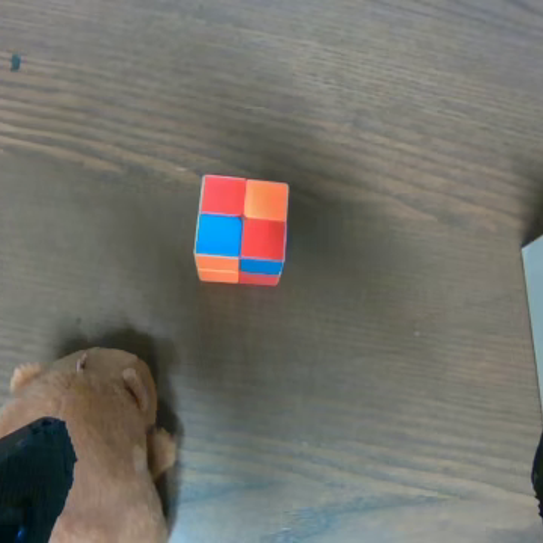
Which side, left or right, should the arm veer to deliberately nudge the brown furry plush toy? Left
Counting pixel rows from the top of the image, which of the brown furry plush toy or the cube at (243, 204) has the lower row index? The cube
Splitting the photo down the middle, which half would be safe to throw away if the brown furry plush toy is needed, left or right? Right
